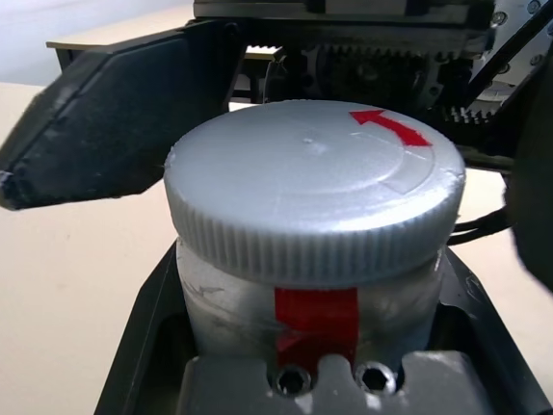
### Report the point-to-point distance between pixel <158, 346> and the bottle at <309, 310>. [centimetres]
3.5 centimetres

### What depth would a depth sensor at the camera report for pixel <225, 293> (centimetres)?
7.9 centimetres

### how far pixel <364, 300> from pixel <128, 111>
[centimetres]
7.1 centimetres

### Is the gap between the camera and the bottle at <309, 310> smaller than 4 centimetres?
no

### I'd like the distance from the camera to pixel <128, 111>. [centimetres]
9.3 centimetres

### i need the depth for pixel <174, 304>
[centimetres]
9.0 centimetres

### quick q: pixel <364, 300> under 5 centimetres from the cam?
no

